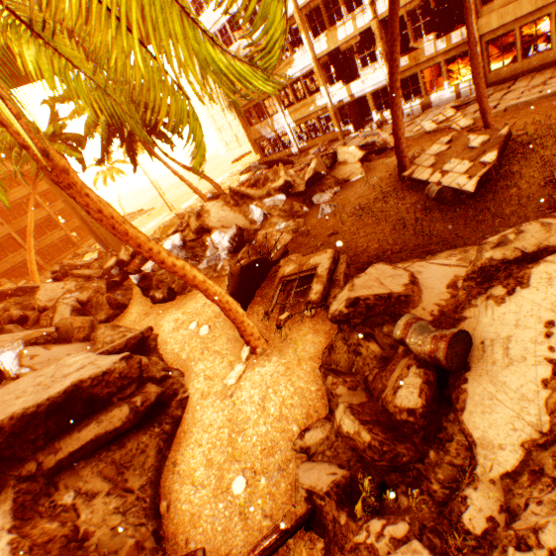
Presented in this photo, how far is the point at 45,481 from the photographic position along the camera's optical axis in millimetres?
5265

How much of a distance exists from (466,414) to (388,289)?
2360 millimetres

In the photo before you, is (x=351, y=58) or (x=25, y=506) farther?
(x=351, y=58)

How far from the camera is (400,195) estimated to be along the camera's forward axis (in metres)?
11.4

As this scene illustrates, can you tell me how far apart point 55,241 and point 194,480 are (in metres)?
47.8

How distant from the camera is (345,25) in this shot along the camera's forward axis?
20.6 m

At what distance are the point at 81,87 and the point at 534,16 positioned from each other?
20764mm

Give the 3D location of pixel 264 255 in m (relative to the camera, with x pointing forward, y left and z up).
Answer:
(12.12, 0.48, 0.83)

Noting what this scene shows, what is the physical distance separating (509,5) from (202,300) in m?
20.1

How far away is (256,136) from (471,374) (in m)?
31.7

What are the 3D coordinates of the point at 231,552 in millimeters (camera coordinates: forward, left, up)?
(4262, 627, -3792)

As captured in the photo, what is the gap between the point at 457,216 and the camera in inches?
348

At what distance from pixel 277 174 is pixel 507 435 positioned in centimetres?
1549

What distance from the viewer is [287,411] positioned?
5610mm

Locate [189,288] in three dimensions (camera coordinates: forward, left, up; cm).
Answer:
(1205, 330, -41)

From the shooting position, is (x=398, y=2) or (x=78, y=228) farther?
(x=78, y=228)

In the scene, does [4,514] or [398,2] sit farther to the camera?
[398,2]

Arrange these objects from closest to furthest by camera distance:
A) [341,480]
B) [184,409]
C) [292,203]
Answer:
[341,480], [184,409], [292,203]

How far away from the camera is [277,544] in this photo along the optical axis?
386 centimetres

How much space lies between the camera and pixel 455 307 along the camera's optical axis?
4.59 metres

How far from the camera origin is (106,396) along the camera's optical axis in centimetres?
615

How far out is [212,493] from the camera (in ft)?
16.8

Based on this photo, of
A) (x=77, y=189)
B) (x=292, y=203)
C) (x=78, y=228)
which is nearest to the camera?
(x=77, y=189)
